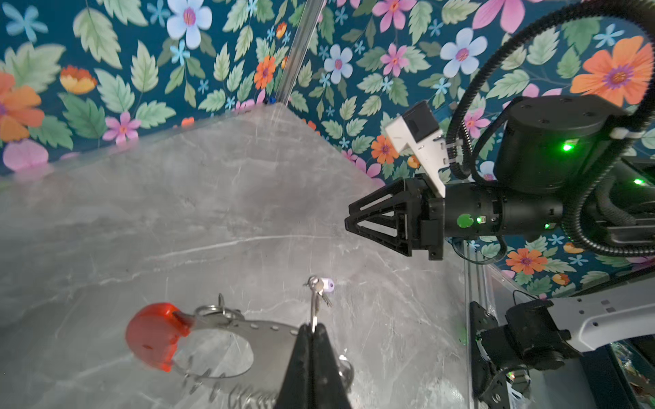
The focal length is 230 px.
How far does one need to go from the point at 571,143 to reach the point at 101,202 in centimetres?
51.6

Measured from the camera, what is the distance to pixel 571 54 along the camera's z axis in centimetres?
44.4

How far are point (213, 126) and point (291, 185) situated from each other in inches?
8.49

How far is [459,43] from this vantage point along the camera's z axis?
514mm

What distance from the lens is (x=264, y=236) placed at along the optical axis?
40.7 cm

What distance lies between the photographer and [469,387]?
16.11 inches

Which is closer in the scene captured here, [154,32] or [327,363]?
[327,363]

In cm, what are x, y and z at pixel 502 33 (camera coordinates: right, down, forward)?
(39.4, -33.8, 47.7)

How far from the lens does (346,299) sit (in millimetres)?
405

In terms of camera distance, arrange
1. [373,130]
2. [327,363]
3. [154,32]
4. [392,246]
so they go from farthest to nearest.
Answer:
1. [373,130]
2. [154,32]
3. [392,246]
4. [327,363]

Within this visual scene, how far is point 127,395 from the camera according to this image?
22.8 cm

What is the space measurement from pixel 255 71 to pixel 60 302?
0.56 m

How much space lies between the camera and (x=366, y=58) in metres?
0.61

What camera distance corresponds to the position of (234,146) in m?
0.51

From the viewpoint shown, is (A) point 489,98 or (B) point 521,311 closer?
(B) point 521,311

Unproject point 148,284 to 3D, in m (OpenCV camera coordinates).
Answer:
(-0.209, 0.091, 0.289)

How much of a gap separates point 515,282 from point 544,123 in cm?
73.0

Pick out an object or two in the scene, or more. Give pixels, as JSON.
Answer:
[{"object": "keys", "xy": [321, 285]}]
